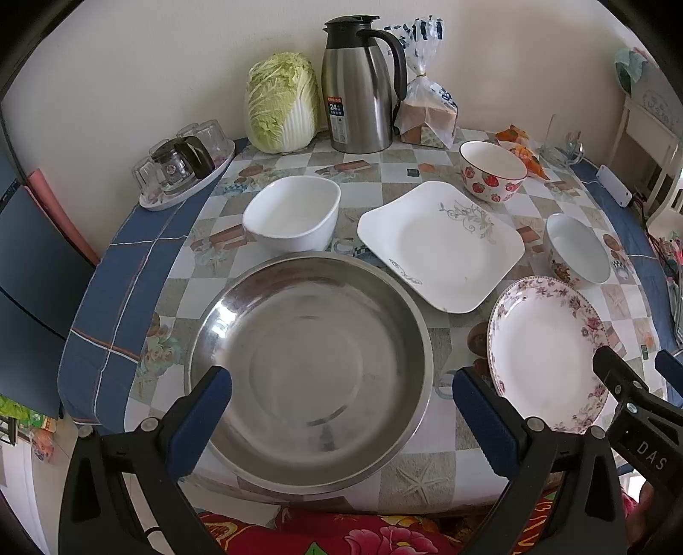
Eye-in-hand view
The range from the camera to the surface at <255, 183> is 0.43 m.
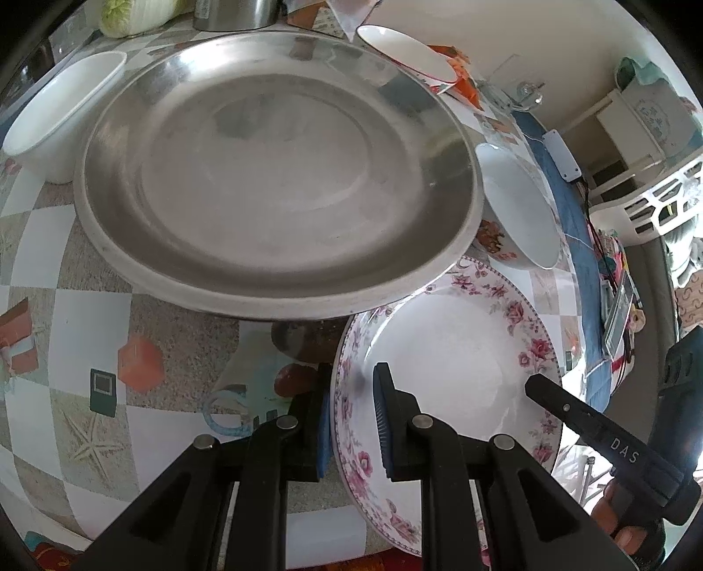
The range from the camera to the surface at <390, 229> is 0.14 m.
